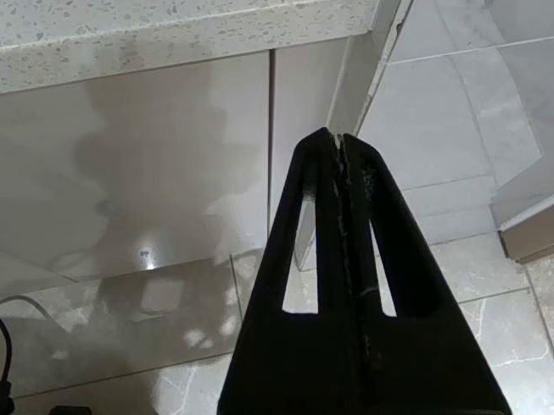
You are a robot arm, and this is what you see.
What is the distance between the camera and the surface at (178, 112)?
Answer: 360 millimetres.
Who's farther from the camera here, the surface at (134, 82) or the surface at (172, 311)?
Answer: The surface at (172, 311).
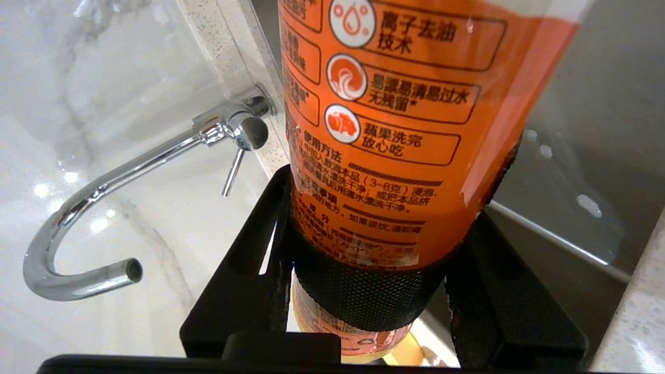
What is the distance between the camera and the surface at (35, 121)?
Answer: 406 millimetres.
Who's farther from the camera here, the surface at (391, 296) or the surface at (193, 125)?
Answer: The surface at (193, 125).
